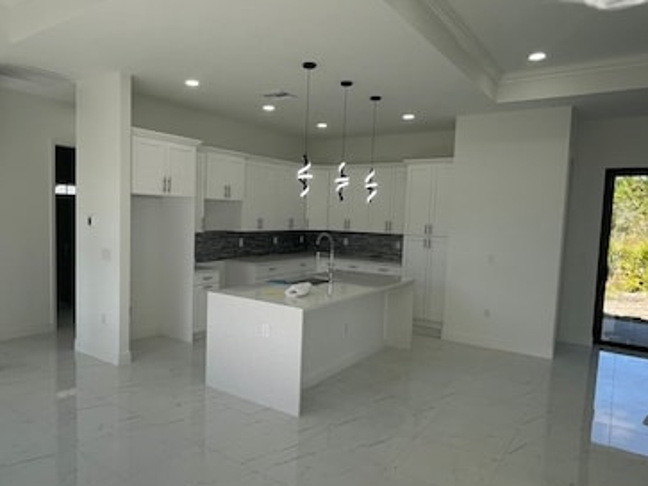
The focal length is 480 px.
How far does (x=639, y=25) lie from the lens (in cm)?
418

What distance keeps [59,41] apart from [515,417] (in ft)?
16.3

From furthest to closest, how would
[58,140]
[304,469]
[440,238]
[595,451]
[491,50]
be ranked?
[440,238] > [58,140] > [491,50] > [595,451] > [304,469]

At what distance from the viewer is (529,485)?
3104mm

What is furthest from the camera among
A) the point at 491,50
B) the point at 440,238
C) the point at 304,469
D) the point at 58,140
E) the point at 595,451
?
the point at 440,238

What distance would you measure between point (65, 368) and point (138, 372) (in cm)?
75

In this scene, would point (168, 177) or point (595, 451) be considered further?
point (168, 177)

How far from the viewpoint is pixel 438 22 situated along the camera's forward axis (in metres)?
3.99

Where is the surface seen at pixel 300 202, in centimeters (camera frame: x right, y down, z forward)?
(-43, -66, 798)

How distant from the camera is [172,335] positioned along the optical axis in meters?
6.03

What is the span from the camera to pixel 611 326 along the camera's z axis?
6740 millimetres

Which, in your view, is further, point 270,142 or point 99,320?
point 270,142

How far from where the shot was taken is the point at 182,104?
243 inches

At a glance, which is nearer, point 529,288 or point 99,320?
point 99,320

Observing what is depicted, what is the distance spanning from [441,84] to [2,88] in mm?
4899

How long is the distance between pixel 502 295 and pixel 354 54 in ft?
12.4

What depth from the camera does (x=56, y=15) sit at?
351 cm

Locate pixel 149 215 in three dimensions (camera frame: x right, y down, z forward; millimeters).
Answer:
(-2290, -351, 6004)

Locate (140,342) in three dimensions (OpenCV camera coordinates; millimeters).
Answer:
(-2319, 1244, 5749)

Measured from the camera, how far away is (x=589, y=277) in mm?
6707

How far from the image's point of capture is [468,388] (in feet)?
15.8

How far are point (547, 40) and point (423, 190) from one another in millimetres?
2882

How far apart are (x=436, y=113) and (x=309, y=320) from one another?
11.3 feet
